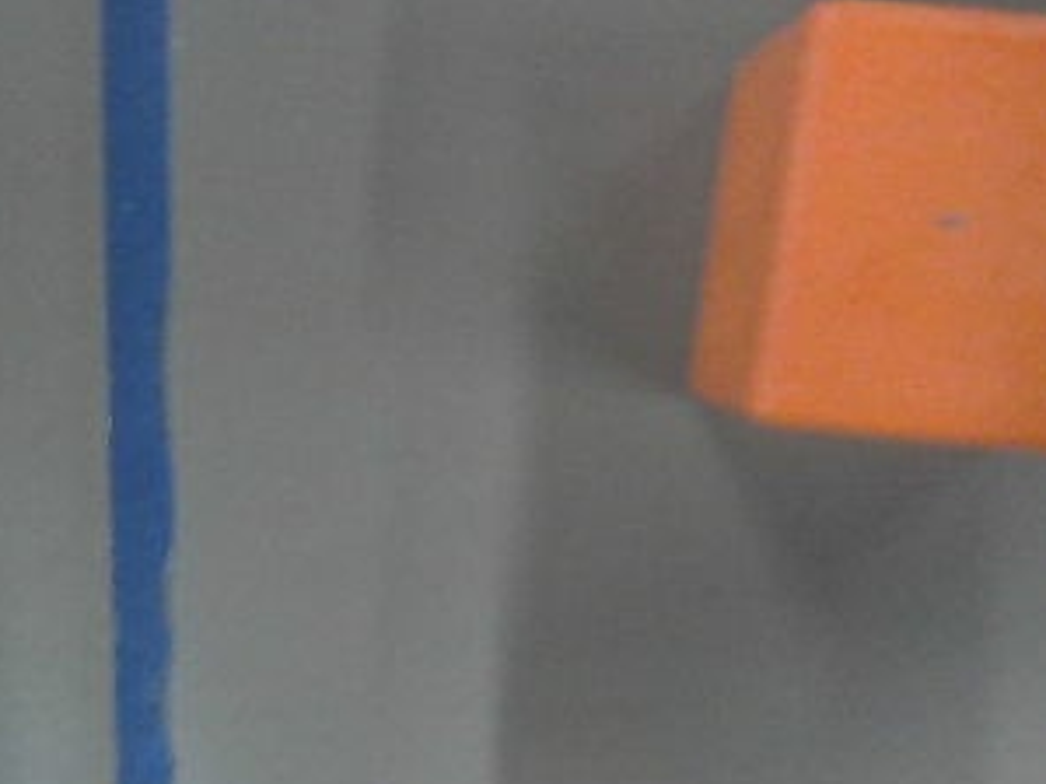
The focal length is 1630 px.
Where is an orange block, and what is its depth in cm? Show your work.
Position in the image: (967, 201)
Edges: (947, 439), (989, 10)
Size in the image = sqrt((989 - 947)^2 + (439 - 10)^2) = 431 px
Actual size: about 4.8 cm
Distance from the camera = focal length * actual size / size in the image = 1630 * 4.8 / 431 = 18.2 cm
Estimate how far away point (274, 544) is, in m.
0.249
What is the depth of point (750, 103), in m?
0.219
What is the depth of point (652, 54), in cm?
23.2
